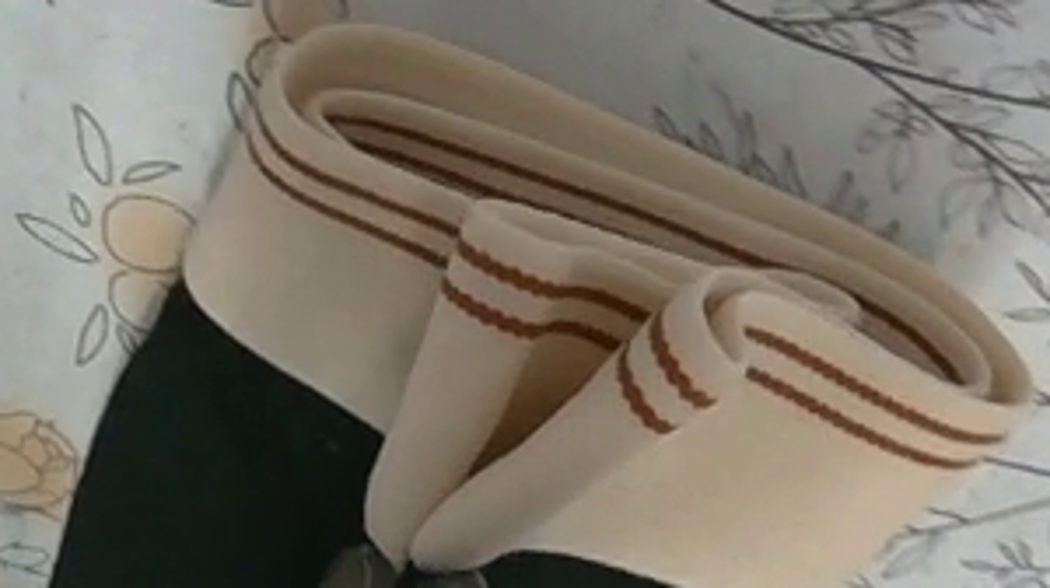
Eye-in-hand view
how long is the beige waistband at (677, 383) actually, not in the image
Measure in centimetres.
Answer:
approximately 8.1 cm
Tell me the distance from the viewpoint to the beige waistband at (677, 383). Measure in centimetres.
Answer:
approximately 13.4 cm
